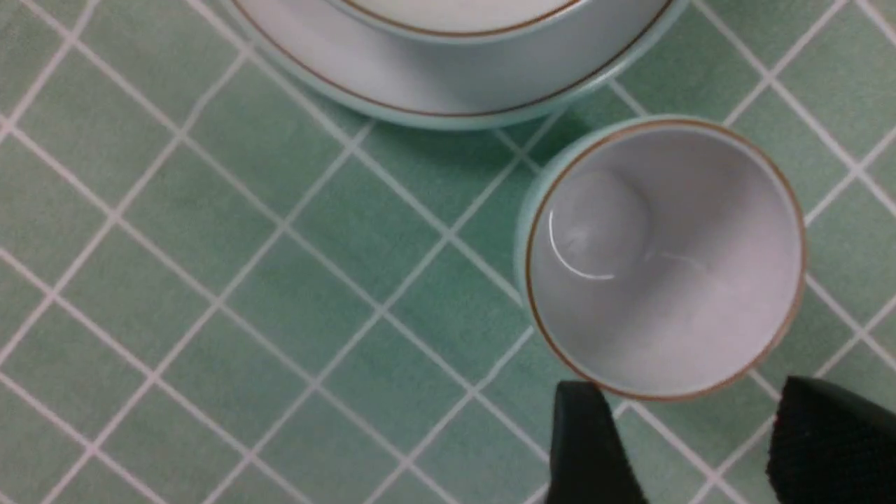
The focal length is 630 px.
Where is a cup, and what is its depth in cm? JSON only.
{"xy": [661, 229], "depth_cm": 23.7}
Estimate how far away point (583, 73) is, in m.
0.21
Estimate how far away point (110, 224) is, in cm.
23.7
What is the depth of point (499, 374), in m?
0.25
